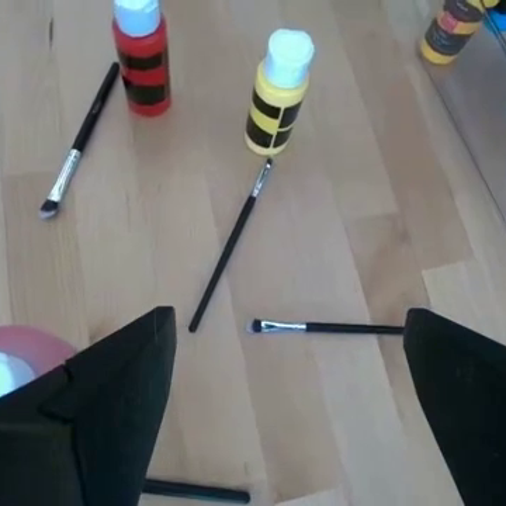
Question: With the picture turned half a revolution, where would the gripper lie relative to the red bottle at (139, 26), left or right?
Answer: Left.

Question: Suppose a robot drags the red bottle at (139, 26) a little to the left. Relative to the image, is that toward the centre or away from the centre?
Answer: Away from the centre.

